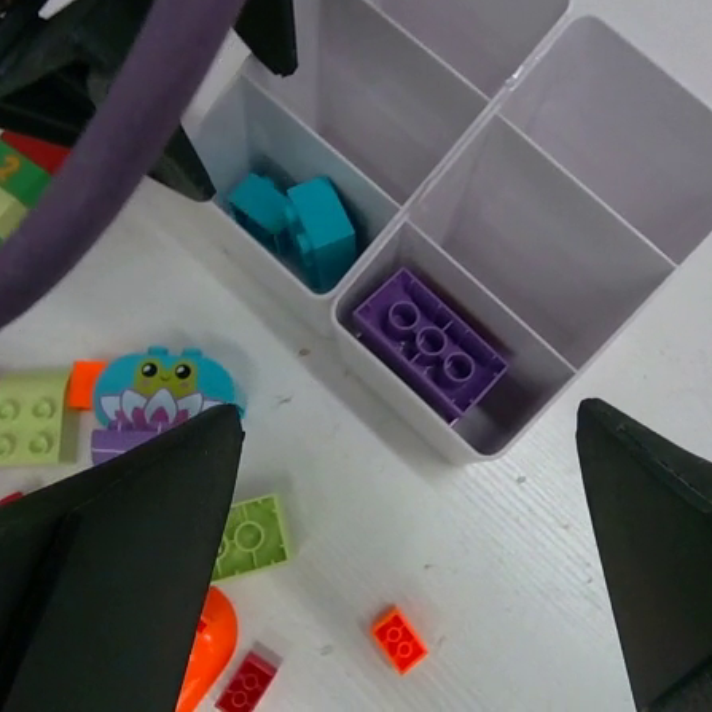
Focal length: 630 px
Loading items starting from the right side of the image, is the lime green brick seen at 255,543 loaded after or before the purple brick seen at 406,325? After.
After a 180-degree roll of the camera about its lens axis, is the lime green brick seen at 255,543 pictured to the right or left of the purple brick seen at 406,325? Right.
